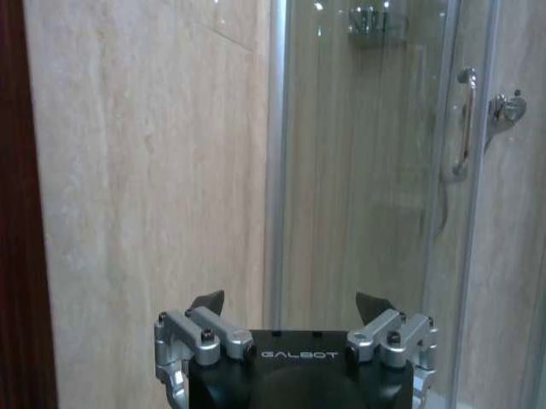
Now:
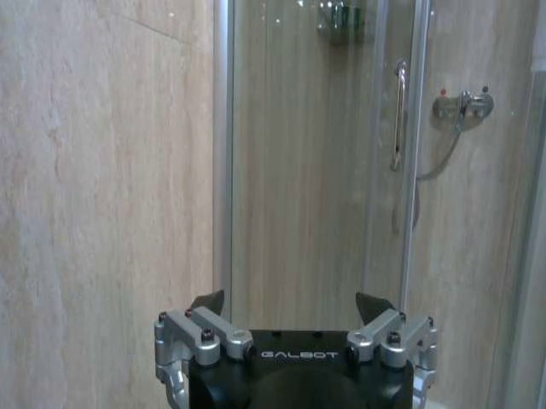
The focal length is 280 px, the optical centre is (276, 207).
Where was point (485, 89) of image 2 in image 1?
[518, 92]
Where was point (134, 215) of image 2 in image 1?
[206, 218]
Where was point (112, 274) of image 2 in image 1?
[187, 277]
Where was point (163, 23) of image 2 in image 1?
[232, 31]
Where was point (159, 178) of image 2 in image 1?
[226, 182]
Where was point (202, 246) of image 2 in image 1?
[256, 249]
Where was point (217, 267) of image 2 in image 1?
[268, 270]
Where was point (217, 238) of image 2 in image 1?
[270, 240]
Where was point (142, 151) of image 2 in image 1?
[214, 155]
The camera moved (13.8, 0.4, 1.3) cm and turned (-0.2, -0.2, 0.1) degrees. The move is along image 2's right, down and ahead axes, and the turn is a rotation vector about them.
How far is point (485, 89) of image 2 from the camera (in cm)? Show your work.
In image 1: (518, 92)
Lens distortion: small, but non-square pixels can throw off triangulation
Depth by eye ≈ 107.1 cm
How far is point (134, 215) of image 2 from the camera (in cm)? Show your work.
In image 1: (206, 218)
Lens distortion: small
With the camera's turn undone = (206, 218) rotated by (0.2, 0.2, -0.1) degrees = (207, 217)
Shift in x = 207 − 134 = 73 px
Pixels from centre = 207 − 276 = -69 px
Depth = (focal length × move right − pixels from centre × move ahead) / shift = (280 × 13.8 − (-69) × 1.3) / 73 = (3864 − (-89.7)) / 73 = 3953.7 / 73 = 54.2 cm
